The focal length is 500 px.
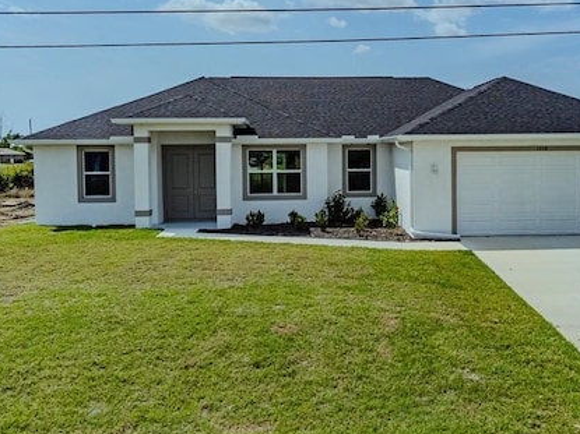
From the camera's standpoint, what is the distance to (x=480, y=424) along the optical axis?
439cm

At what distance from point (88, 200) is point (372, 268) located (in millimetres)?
10381

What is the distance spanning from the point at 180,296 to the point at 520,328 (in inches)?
191

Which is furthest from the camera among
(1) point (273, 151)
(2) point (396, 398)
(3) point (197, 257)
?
(1) point (273, 151)

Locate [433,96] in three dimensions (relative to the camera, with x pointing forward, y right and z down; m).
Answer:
(18.38, 5.56, -4.64)

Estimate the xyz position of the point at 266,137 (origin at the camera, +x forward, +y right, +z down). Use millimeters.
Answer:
(15157, -682, -2441)

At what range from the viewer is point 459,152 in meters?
12.3

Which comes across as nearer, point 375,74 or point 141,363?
point 141,363

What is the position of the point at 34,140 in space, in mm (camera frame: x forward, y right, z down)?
(15631, -7482, -2326)

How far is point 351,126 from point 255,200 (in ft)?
13.4

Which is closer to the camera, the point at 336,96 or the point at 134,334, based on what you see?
the point at 134,334

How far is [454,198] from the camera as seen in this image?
1247 cm

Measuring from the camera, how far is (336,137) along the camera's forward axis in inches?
603

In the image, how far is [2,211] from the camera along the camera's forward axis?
74.5 ft

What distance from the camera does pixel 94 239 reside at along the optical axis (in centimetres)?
1313

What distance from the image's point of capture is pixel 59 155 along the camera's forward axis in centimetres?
1602

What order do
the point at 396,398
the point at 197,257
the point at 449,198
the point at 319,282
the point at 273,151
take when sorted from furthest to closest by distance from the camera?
the point at 273,151 → the point at 449,198 → the point at 197,257 → the point at 319,282 → the point at 396,398

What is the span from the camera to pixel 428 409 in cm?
470

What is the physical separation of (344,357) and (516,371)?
1.87 meters

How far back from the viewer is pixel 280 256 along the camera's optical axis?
10.5m

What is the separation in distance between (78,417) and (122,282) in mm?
3836

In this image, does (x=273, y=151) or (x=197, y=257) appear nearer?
(x=197, y=257)

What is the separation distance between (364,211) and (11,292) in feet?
32.3
